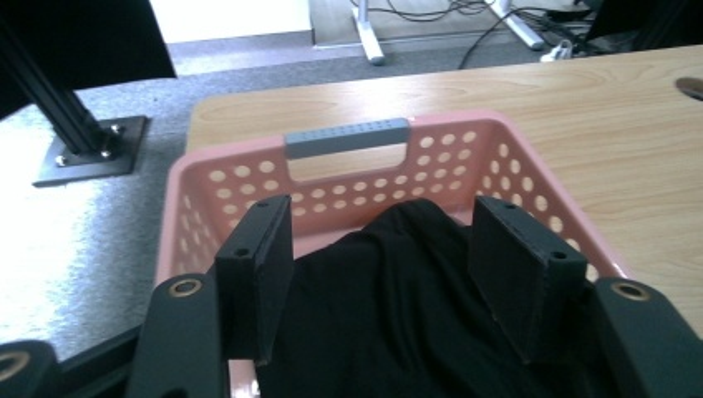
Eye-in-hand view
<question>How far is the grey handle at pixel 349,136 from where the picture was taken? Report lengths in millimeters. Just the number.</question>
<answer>225</answer>
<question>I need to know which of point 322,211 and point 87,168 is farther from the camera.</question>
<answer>point 87,168</answer>
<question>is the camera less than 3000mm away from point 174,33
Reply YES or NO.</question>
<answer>YES</answer>
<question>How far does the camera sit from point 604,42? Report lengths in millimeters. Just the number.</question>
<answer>1616</answer>
